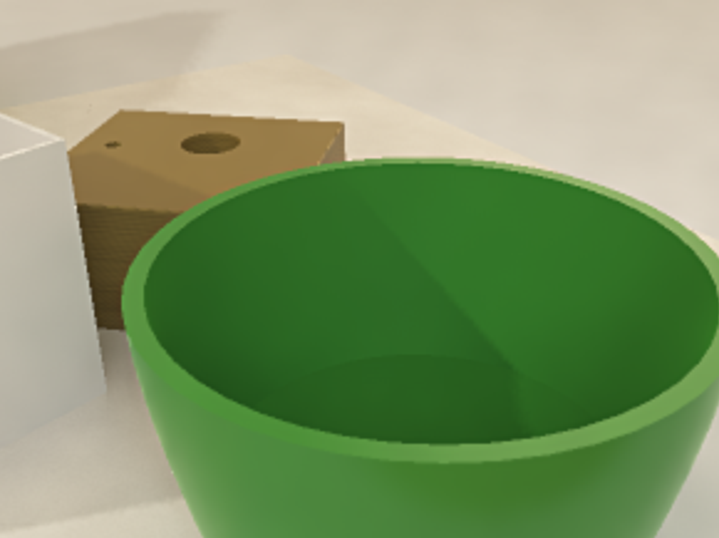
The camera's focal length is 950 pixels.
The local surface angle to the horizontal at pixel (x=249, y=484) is 83 degrees.
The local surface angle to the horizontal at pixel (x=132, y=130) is 0 degrees.
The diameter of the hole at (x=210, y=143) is 2.1 centimeters.
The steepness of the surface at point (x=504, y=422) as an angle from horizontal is 0 degrees.
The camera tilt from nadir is 62 degrees.
